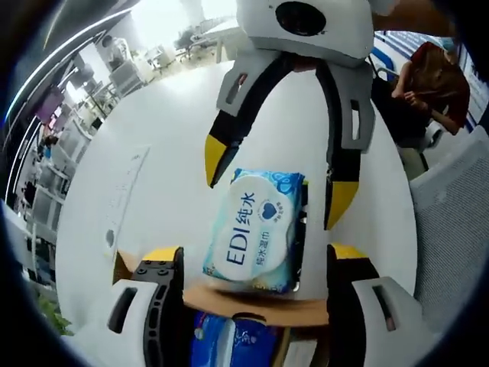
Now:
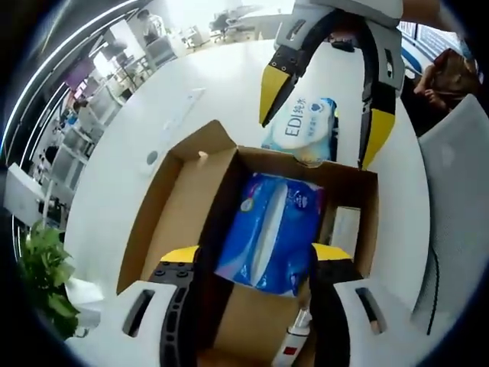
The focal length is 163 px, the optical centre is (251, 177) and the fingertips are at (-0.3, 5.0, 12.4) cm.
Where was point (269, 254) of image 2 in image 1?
out of view
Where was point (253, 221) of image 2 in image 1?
[207, 351]
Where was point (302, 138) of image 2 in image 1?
[248, 267]
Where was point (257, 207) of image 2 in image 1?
[207, 339]
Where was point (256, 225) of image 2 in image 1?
[210, 354]
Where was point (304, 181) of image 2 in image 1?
[254, 315]
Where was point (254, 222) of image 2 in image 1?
[208, 352]
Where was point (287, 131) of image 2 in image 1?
[229, 255]
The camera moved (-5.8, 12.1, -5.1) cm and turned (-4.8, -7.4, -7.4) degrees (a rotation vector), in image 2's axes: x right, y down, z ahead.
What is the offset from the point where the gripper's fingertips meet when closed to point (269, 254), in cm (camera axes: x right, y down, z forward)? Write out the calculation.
Match in image 1: out of view, so can't triangulate
Depth ≈ 14.5 cm
Right of the camera ≈ 1.7 cm
Down from the camera ≈ 7.6 cm
From the fingertips = (right, down, depth) - fingertips = (1.7, 7.6, 14.5) - (-0.3, 5.0, 12.4) = (2.0, 2.6, 2.1) cm
Between the fingers? no
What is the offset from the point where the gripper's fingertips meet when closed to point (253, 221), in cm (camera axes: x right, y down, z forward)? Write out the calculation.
Match in image 1: (207, 351)
Lens distortion: too large to triangulate
Depth ≈ 16.3 cm
Right of the camera = (x - centre x) × depth / focal length = (253 - 251) × 16.3 / 163 = 0.2 cm
Down from the camera = (y - centre y) × depth / focal length = (221 - 177) × 16.3 / 163 = 4.4 cm
From the fingertips = (right, down, depth) - fingertips = (0.2, 4.4, 16.3) - (-0.3, 5.0, 12.4) = (0.5, -0.6, 3.9) cm
Between the fingers? no
